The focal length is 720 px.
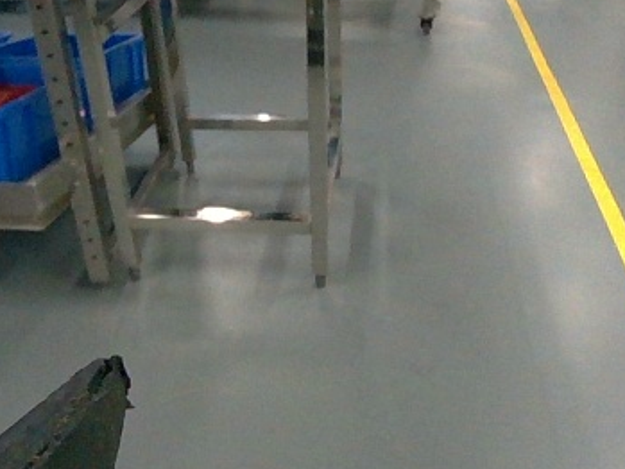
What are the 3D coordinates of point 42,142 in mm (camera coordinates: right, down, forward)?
(-590, -203, 1592)

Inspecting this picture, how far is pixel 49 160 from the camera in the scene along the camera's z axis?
1.632 m

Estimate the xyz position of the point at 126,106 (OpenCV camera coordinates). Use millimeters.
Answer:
(-530, -366, 2063)

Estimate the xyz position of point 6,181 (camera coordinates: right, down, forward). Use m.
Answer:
(-0.620, -0.108, 1.481)

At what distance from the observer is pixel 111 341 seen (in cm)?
161.1

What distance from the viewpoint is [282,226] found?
1670 millimetres

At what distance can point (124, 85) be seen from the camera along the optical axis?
2.145 meters

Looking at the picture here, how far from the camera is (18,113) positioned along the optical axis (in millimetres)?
1488

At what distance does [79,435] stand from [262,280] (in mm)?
1714

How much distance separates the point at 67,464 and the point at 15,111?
1528 millimetres

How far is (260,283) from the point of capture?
5.860ft

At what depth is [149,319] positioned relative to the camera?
1.677 meters

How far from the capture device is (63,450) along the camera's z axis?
3.18 inches

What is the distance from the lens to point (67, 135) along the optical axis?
1.544 m
